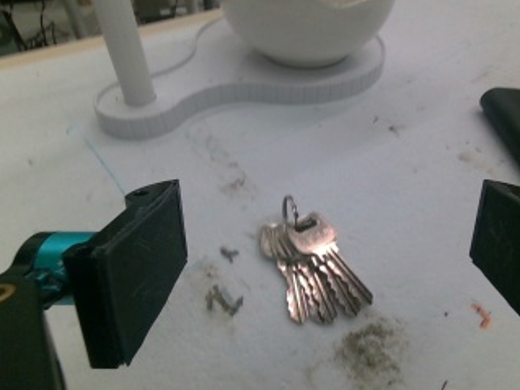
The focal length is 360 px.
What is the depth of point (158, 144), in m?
0.226
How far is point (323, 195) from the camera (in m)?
0.202
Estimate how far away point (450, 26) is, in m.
0.390
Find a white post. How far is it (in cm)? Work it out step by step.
Position in the image: (119, 48)
Endpoints: (110, 54), (140, 46)
Span in the image = sqrt((140 - 110)^2 + (54 - 46)^2) = 31 px
Real span ≈ 1.8 cm
Distance from the camera = focal length * real span / span in the image = 360 * 1.8 / 31 = 20.9 cm
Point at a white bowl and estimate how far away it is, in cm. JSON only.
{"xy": [305, 31], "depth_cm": 23.5}
